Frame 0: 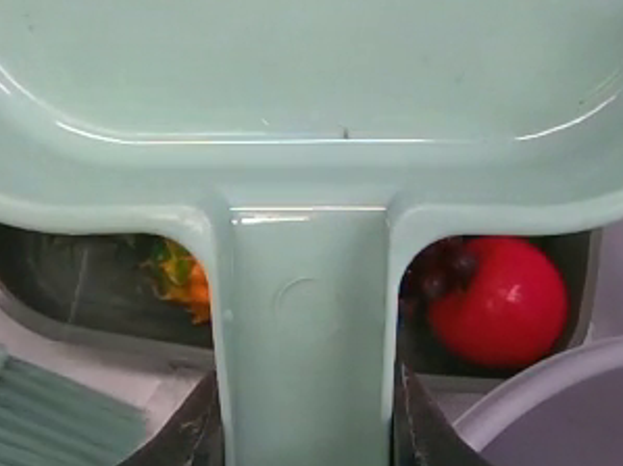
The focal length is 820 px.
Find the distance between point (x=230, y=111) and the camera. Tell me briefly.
143 mm from the camera.
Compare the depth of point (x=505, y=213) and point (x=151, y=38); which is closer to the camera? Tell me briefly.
Point (x=505, y=213).
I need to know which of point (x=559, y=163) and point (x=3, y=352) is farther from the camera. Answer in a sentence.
That's point (x=3, y=352).
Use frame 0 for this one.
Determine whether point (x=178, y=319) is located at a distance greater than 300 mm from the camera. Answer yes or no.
yes
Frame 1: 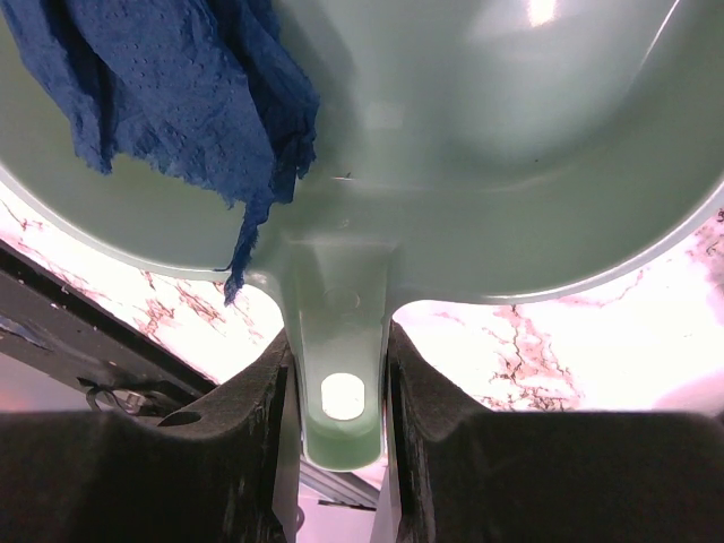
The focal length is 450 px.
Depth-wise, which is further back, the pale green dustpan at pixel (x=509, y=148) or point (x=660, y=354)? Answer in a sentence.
I think point (x=660, y=354).
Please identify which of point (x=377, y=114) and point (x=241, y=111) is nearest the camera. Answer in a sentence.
Point (x=241, y=111) is nearer.
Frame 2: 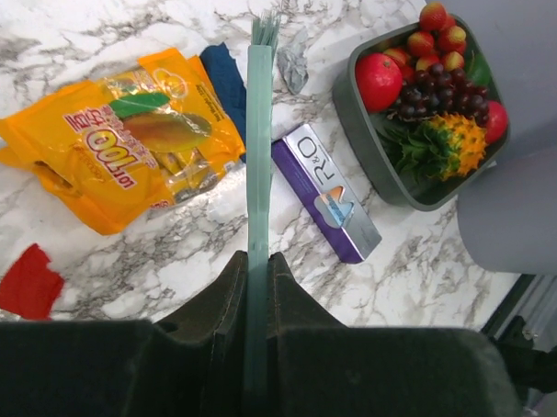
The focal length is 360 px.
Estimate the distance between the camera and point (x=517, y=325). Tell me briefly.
Approximately 675 mm.
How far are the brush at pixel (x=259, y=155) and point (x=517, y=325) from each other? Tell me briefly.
~748 mm
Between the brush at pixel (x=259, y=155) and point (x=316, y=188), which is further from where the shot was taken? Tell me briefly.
Point (x=316, y=188).
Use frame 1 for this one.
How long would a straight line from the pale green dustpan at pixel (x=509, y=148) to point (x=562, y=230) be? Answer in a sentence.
I get 24 mm.
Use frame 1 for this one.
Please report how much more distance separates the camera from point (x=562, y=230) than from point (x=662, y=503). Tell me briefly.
Estimated 71 mm.
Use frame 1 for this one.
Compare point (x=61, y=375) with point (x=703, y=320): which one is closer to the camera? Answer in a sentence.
It's point (x=703, y=320).
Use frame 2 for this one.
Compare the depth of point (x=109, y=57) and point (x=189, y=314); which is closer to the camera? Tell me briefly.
Point (x=189, y=314), by the look of it.
